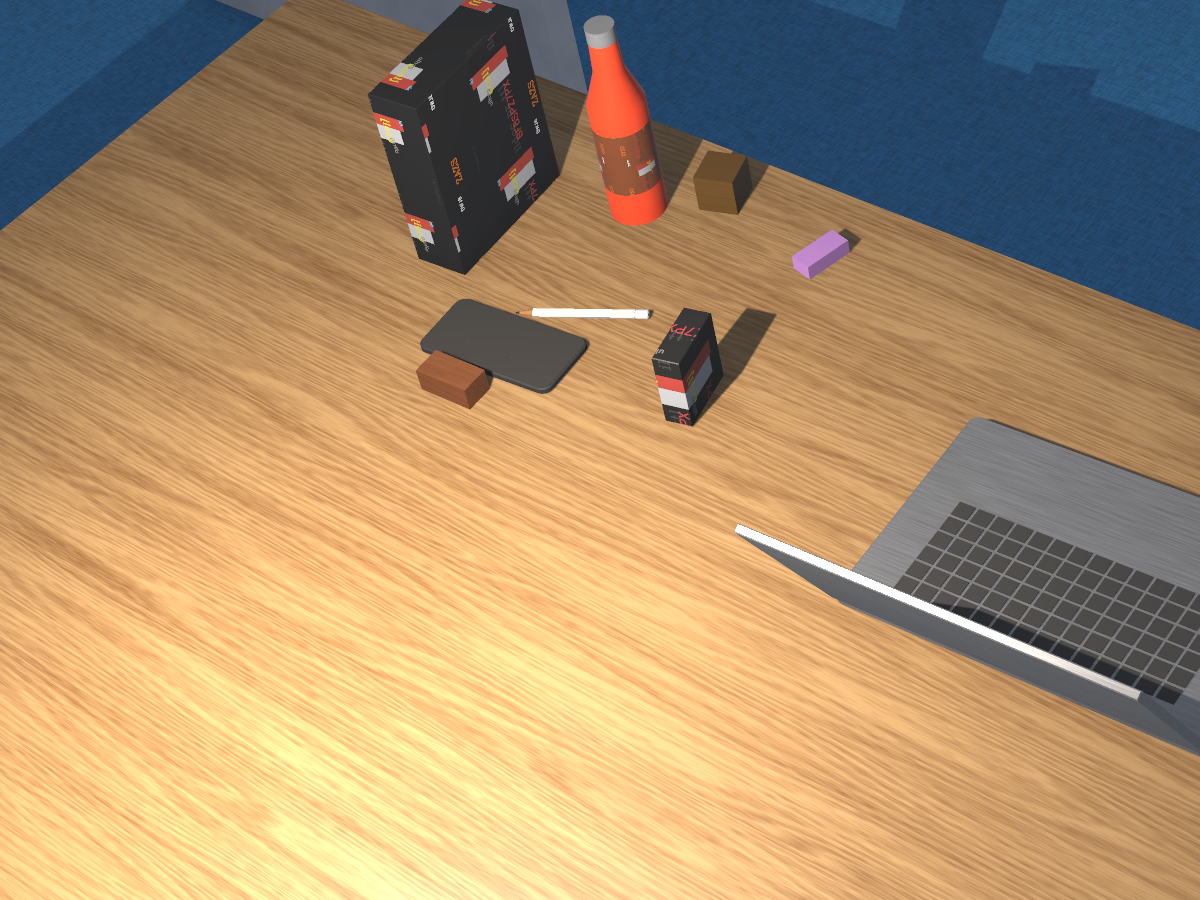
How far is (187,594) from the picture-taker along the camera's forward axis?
2.295m

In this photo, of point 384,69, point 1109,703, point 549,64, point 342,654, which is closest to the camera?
point 1109,703

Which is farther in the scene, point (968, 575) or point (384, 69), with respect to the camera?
point (384, 69)

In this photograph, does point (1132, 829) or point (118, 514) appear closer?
point (1132, 829)

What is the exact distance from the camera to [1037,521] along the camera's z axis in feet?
7.072

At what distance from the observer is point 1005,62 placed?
358.2 cm

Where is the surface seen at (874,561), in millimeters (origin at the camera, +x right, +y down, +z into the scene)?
(237, 96, 2158)

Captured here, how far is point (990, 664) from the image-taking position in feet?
6.772

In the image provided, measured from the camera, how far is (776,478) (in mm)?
2262

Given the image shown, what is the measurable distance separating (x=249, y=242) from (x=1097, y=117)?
4.489ft

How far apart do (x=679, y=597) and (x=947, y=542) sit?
23.8cm

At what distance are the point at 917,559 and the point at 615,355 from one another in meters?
0.412

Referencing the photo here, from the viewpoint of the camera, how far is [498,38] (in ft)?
8.042

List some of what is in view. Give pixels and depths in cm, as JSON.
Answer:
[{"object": "phone", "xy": [505, 345], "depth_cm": 243.8}, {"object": "block", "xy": [722, 182], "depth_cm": 249.6}]

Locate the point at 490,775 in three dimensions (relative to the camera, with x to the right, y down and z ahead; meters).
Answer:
(-0.092, 0.272, 2.088)

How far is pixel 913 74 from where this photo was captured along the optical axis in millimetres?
3600

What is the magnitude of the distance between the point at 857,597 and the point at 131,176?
1.109 metres

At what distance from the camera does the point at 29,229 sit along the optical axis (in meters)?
2.717
